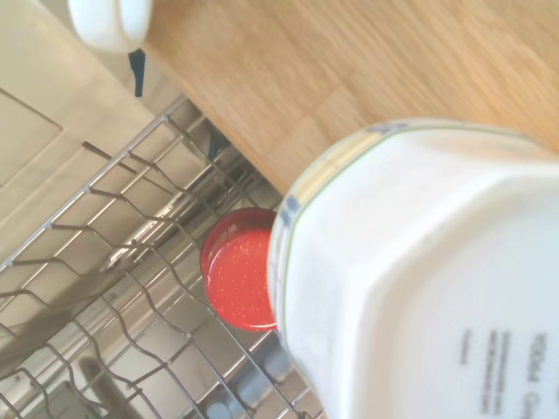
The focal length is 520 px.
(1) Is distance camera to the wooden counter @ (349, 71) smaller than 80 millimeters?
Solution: no
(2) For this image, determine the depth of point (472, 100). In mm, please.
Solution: approximately 190 millimeters
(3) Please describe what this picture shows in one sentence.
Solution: The picture shows a white dish with a patterned rim in the foreground, with a red cup in a metal wire rack and a wooden surface behind it.
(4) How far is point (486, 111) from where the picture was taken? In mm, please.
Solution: approximately 190 millimeters
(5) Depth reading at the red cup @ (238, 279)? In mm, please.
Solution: approximately 377 millimeters
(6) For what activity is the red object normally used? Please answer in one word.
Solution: Drinking
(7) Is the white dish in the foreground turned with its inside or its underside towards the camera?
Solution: The white dish is turned with its underside towards the camera.
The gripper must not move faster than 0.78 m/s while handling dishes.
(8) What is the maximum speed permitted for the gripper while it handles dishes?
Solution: The maximum permitted speed is 0.78 m/s.
